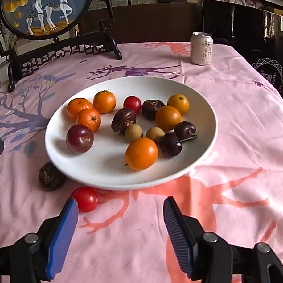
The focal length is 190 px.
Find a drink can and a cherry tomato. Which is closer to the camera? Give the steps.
Drink can: at (202, 48), depth ≈ 42.0 cm
Cherry tomato: at (85, 199), depth ≈ 20.1 cm
Compare the depths: 20.1 < 42.0
Closer to the camera: cherry tomato
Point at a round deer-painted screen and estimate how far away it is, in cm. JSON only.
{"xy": [46, 3], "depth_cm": 42.2}
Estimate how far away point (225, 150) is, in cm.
24.0
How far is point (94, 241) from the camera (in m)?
0.187
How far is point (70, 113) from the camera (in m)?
0.306
